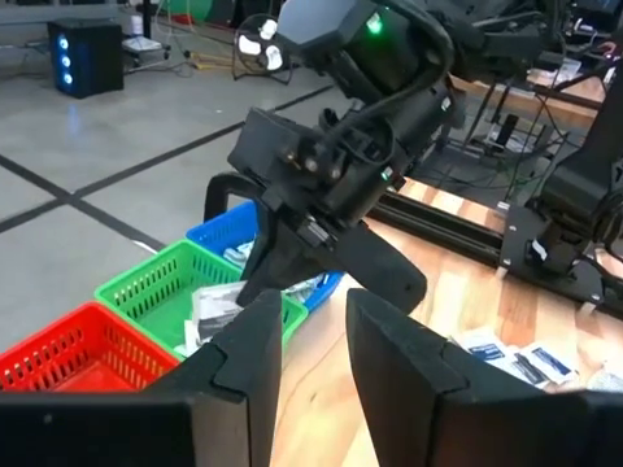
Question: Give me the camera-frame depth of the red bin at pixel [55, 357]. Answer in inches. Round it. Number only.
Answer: 12

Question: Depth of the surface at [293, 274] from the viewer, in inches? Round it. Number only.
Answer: 12

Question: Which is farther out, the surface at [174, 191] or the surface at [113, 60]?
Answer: surface at [113, 60]

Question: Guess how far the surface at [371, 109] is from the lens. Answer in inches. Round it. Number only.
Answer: 10

